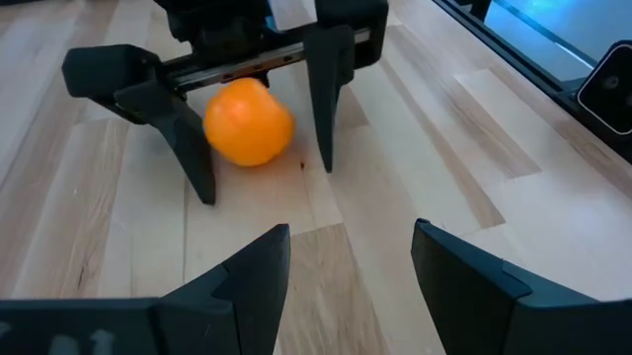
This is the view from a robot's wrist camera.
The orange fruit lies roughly 10.1 cm from the fingertips.
